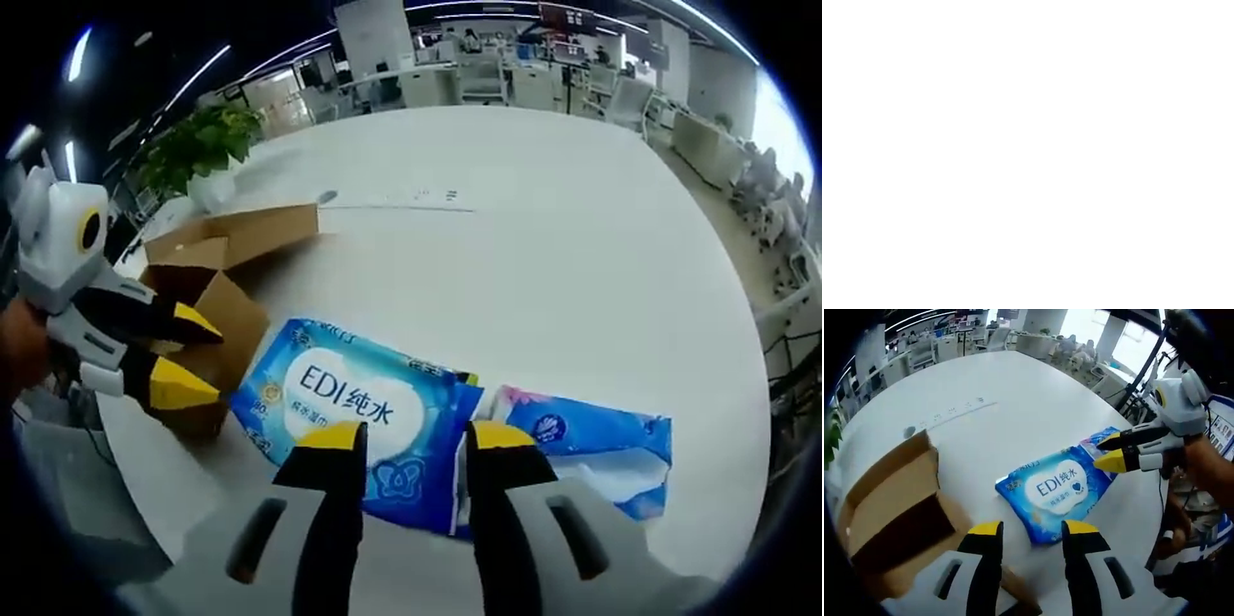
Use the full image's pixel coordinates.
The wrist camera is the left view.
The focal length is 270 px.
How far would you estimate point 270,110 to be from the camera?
150.60 inches

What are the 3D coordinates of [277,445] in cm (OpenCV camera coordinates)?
(-9.9, 10.3, 16.0)

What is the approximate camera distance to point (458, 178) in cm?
37.9

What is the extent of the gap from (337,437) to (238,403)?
0.462ft

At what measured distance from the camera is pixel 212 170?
51.2 centimetres

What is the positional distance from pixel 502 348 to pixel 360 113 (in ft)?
10.582

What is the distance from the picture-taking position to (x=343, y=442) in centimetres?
8.6

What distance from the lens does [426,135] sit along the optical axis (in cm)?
53.1

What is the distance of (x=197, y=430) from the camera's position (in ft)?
0.596

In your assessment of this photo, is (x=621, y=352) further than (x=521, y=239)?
No

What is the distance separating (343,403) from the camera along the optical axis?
0.558ft

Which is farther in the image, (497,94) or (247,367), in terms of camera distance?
(497,94)

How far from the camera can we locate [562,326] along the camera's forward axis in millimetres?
209

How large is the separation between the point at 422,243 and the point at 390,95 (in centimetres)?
466.8

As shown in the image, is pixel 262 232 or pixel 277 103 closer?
pixel 262 232

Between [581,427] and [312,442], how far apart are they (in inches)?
5.01

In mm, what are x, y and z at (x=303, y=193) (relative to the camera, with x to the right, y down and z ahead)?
(-208, -212, 459)

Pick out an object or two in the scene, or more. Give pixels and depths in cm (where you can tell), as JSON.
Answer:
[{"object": "round white table", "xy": [552, 232], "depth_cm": 27.8}, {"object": "wipes pack", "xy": [347, 411], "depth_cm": 16.6}, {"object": "box", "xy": [219, 283], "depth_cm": 20.4}, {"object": "potted plant", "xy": [199, 148]}]
